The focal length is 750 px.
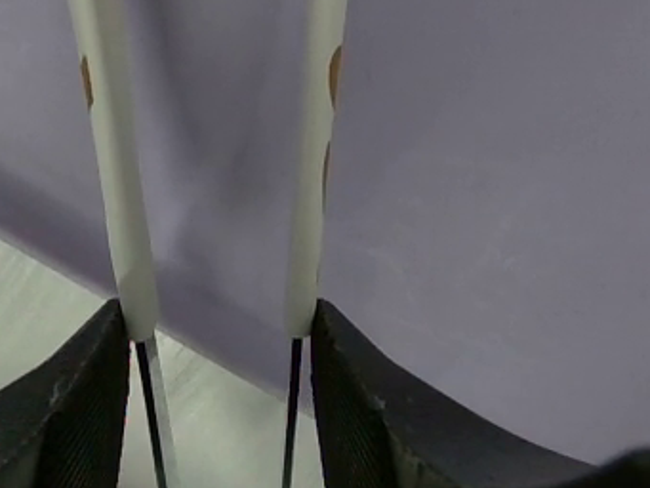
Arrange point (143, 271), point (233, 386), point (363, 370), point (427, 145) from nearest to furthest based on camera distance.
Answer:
point (363, 370), point (143, 271), point (427, 145), point (233, 386)

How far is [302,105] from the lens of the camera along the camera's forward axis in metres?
0.16

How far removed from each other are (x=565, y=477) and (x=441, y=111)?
0.347 ft

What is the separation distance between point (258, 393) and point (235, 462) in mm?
23

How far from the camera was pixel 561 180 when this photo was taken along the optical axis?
172 mm

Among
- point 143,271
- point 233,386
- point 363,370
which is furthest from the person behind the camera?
point 233,386

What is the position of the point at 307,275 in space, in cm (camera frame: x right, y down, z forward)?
(-0.4, 0.7, 15.9)

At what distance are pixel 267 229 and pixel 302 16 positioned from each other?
0.157 feet

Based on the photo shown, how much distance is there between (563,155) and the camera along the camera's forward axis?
16.9cm

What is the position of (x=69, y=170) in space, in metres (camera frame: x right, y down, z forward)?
(-0.056, -0.016, 0.158)

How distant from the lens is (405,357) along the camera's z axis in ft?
0.62

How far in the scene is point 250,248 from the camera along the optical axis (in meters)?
0.17

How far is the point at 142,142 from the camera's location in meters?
0.16

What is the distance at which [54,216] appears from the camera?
0.526 feet

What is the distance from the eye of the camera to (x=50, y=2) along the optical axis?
5.62 inches

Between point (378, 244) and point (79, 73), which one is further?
point (378, 244)

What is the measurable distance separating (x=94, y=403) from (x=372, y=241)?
87 millimetres

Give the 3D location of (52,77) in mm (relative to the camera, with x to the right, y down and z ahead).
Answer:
(-57, -35, 149)

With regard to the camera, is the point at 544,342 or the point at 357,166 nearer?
the point at 357,166

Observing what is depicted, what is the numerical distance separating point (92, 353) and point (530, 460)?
0.07 meters

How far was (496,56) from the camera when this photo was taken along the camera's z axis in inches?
6.23

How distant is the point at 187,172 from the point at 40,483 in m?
0.10

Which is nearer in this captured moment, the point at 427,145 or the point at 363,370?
the point at 363,370
